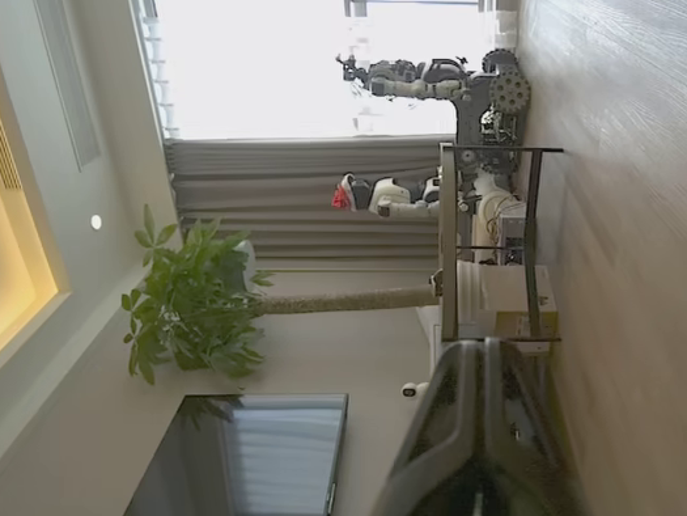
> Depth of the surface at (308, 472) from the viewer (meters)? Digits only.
2.781
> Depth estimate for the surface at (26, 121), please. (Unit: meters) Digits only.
3.925
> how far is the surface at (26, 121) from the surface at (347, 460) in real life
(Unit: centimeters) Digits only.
257.5
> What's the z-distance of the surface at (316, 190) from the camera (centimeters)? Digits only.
429.8
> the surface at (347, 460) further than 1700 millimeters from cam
Yes
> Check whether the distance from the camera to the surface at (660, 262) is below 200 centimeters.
Yes
